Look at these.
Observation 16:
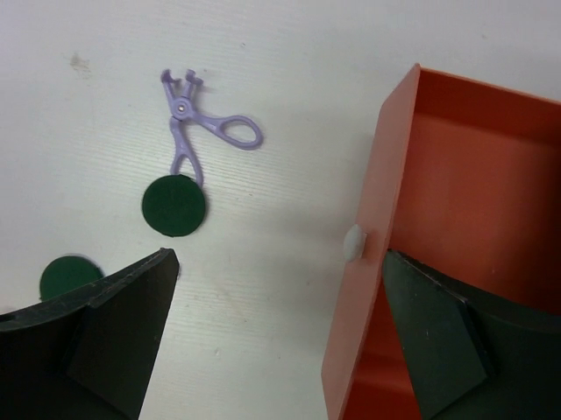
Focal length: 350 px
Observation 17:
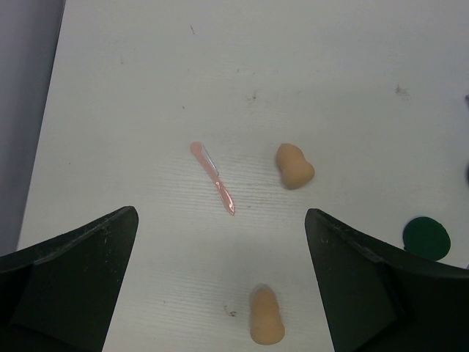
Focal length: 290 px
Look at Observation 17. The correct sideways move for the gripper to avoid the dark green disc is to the left.
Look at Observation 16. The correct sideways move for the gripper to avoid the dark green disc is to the right.
